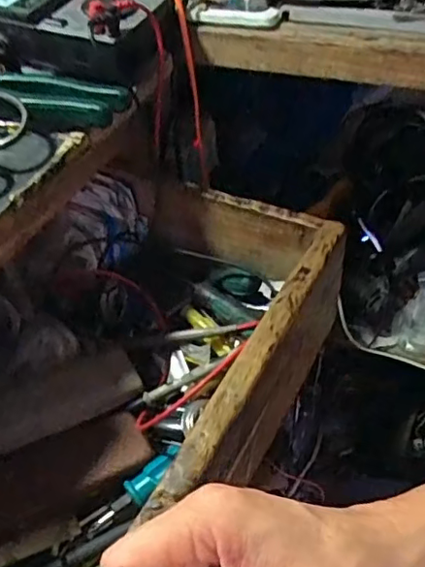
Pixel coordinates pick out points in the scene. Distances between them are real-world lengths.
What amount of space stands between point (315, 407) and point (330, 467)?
0.114 m

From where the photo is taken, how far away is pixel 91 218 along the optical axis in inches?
22.45

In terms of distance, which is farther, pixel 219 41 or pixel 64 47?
pixel 219 41

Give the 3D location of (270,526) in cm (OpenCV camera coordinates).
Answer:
(2.3, 9.9, 23.2)

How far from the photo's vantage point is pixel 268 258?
0.536 meters

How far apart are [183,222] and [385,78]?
210mm

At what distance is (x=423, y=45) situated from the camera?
1.627 ft

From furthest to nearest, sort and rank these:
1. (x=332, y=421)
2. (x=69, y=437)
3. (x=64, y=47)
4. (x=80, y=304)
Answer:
(x=332, y=421)
(x=80, y=304)
(x=64, y=47)
(x=69, y=437)

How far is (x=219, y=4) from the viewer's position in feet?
1.823

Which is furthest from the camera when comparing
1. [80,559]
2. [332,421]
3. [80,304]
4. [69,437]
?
[332,421]

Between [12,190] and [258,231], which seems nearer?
[12,190]

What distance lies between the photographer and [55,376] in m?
0.471

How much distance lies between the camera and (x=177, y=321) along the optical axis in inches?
20.92

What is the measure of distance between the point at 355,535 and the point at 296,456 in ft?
2.589

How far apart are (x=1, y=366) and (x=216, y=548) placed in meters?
0.311

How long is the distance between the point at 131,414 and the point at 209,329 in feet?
0.321

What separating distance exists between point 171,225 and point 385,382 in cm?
56.3

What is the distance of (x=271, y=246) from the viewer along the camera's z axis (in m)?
0.522

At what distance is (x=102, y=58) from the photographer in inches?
19.47

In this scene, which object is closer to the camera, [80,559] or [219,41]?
[80,559]

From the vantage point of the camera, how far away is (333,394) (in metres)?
0.980

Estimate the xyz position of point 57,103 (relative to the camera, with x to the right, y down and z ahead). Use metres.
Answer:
(-0.111, -0.129, 0.443)

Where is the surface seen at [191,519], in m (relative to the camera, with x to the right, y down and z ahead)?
(-0.008, 0.096, 0.232)
